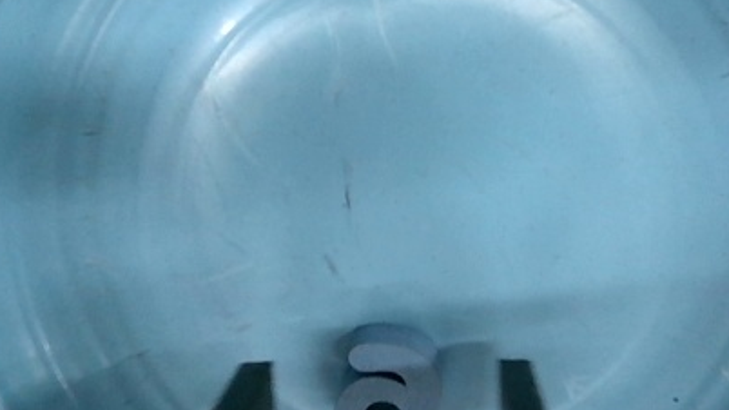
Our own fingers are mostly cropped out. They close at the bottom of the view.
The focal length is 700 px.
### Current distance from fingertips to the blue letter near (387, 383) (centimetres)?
0.3

